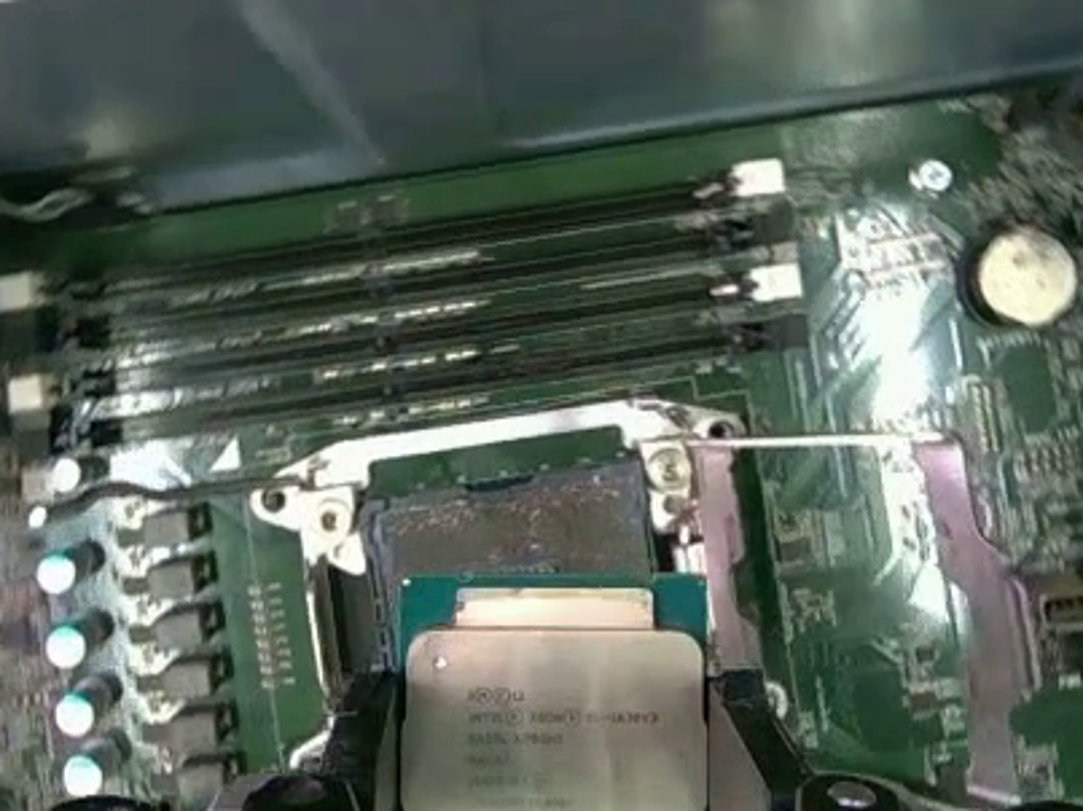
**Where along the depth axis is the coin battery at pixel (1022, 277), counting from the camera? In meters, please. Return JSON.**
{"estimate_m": 0.216}

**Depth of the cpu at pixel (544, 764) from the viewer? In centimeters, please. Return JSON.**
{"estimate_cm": 15.0}

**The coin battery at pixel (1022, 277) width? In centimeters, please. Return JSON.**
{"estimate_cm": 2.3}

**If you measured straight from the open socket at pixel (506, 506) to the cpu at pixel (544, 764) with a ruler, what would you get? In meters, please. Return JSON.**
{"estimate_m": 0.073}

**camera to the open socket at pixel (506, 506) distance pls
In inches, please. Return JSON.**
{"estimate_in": 8.6}

